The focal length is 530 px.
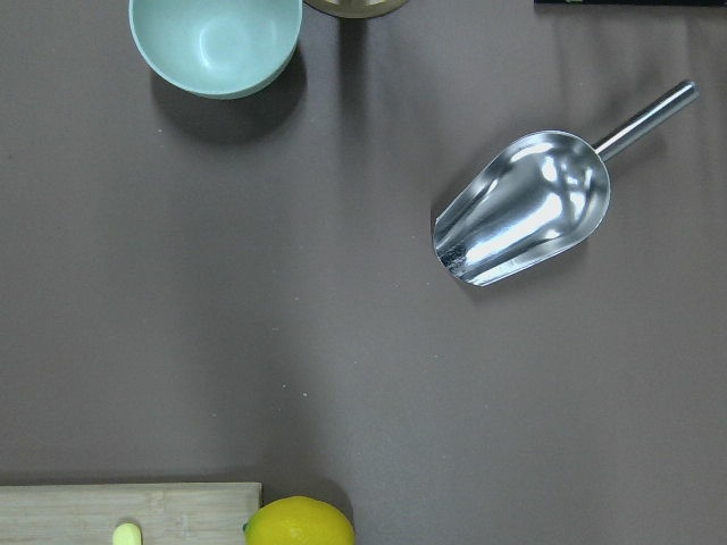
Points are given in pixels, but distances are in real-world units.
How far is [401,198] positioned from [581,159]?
15.0cm

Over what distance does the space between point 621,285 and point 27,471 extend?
53.7 cm

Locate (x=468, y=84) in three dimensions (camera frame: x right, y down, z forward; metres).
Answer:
(0.092, -0.165, 0.466)

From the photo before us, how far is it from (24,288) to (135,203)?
0.394ft

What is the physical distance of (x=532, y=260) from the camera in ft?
1.429

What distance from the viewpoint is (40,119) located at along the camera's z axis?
1.501 ft

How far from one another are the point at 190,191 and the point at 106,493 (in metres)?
0.261

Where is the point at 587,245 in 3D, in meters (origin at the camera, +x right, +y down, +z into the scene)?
(0.196, -0.022, 0.462)

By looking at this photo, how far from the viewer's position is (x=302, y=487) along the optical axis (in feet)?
1.476

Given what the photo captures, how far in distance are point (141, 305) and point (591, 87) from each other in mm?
440

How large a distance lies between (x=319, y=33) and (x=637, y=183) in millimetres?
312

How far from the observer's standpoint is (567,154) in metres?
0.430

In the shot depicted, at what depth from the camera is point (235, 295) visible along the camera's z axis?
0.455 m

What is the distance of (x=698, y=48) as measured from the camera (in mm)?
471

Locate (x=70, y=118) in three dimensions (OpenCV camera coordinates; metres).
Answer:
(-0.257, -0.133, 0.458)

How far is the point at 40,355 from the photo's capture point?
450mm

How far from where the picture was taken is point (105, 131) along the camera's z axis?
0.458 metres

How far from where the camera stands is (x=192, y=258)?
456 mm
